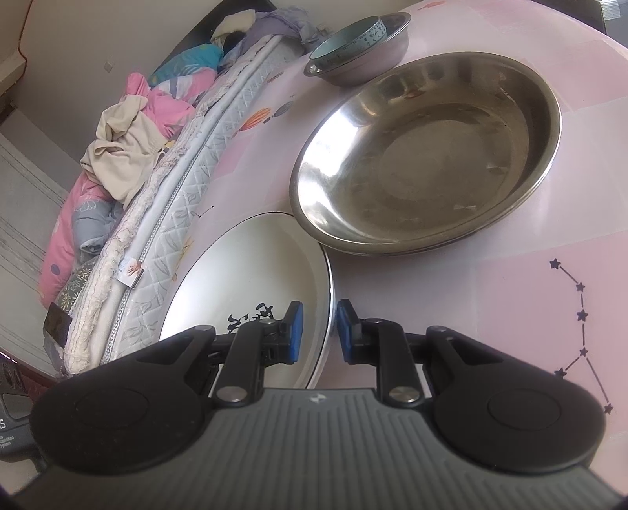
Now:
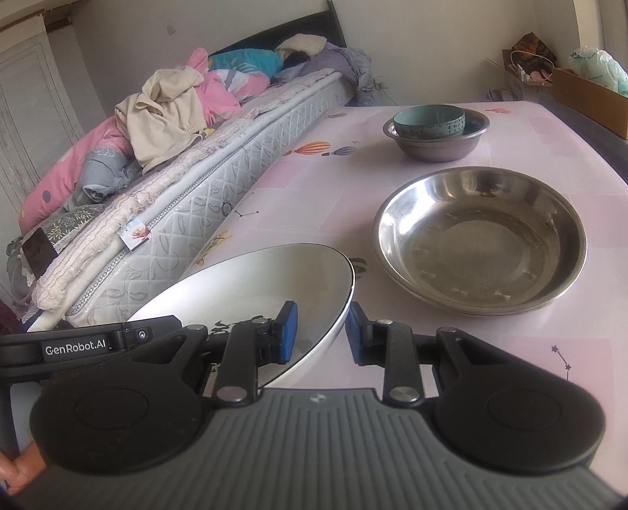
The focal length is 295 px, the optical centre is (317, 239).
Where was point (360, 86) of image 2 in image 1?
[303, 39]
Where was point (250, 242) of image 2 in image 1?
[209, 240]
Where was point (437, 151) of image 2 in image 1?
[362, 69]
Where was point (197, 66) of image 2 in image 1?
[137, 91]
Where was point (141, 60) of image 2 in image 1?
[94, 106]
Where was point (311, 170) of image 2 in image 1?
[254, 143]
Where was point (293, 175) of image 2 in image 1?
[239, 155]
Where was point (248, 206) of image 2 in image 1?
[205, 203]
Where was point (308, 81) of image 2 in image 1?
[250, 56]
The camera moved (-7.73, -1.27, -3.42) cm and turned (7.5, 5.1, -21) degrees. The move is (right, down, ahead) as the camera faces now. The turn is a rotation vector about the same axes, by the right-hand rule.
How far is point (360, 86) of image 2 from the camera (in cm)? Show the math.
Match in image 1: (303, 39)
Lens distortion: too large to triangulate
Estimated depth: about 150.4 cm
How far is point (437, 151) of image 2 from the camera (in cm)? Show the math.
Match in image 1: (362, 69)
Lens distortion: too large to triangulate
Estimated depth: about 36.9 cm
